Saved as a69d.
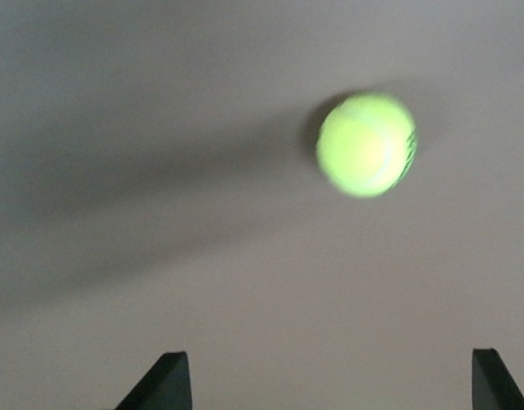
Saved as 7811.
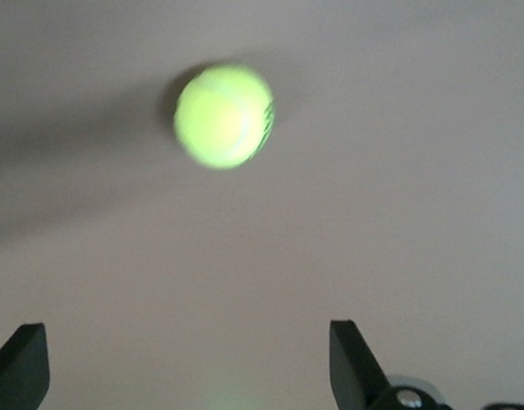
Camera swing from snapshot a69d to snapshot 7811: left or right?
right
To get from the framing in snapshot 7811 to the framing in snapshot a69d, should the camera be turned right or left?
left
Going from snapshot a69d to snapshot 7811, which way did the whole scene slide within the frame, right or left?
left
